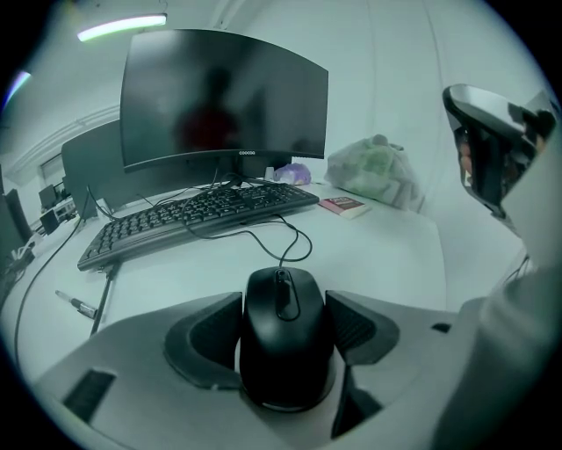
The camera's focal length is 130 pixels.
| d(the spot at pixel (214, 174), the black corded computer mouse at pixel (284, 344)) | 463 millimetres |
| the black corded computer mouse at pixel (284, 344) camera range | 70 millimetres |
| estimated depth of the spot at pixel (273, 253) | 165 millimetres |
